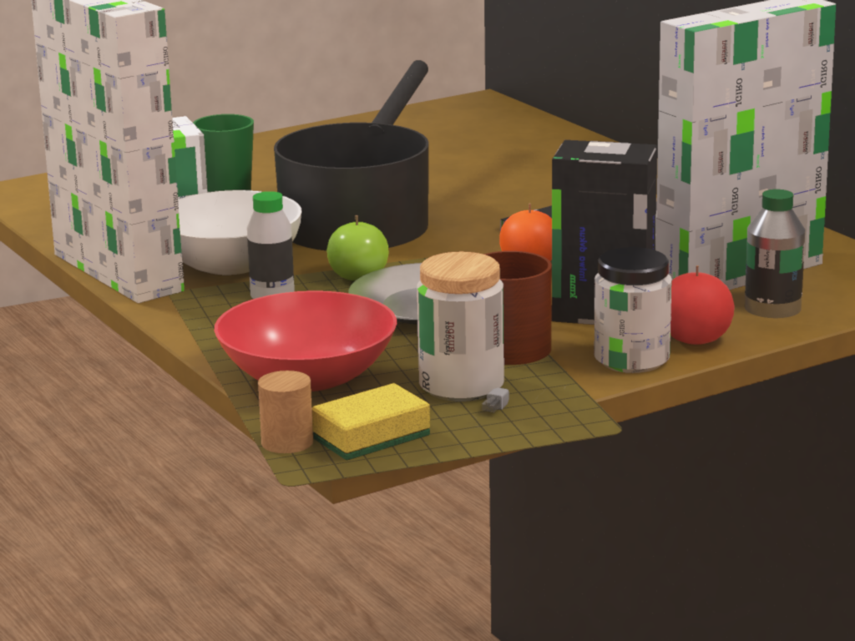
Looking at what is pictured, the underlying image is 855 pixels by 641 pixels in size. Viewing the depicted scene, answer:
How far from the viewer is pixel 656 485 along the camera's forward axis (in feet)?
8.853

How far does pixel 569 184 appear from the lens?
6.583 ft

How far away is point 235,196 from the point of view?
7.493ft

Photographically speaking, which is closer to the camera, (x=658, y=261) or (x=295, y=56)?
(x=658, y=261)

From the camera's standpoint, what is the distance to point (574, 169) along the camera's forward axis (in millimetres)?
2000

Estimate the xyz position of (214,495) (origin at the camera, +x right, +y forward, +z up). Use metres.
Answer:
(-0.368, 3.622, -0.302)

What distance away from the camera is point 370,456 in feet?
5.873

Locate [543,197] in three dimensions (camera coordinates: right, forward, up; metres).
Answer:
(0.133, 2.417, 0.142)

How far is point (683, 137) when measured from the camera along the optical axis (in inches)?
80.77

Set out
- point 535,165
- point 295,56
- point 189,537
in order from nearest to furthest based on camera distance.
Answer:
1. point 535,165
2. point 189,537
3. point 295,56

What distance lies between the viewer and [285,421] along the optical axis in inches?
70.37

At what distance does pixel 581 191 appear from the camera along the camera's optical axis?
2.006 m

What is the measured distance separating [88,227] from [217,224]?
0.159m

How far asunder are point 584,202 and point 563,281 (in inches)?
3.35

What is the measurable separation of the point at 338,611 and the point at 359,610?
1.27 inches

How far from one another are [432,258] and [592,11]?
0.801 meters

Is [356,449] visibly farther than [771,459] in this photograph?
No
